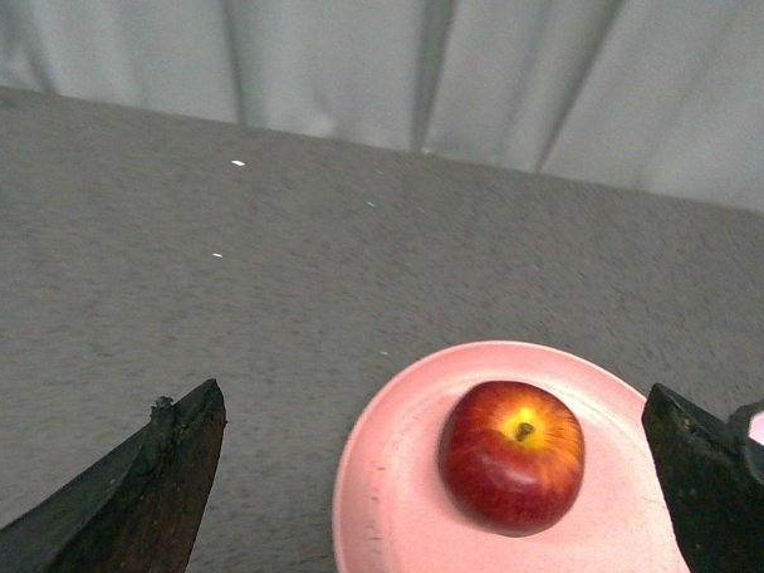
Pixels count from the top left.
Q1. lateral offset of the apple from the end effector's fingertips.
[a] 5.3 centimeters to the right
[b] 5.3 centimeters to the left
A1. a

Q2. How far forward along the gripper's pointing direction does the plate at (406,549) sit relative to the gripper's fingertips?
[a] 2.3 centimeters
[b] 19.0 centimeters
[c] 9.4 centimeters
[d] 4.6 centimeters
A2. c

Q3. From the tips of the fingers, how far forward along the approach axis is the apple?
[a] 9.7 centimeters
[b] 5.4 centimeters
A3. a

Q4. Up or down, and how much, to bring the fingers in line with the plate at (406,549) in the wrist camera picture?
[a] 18.6 centimeters up
[b] 18.6 centimeters down
A4. b

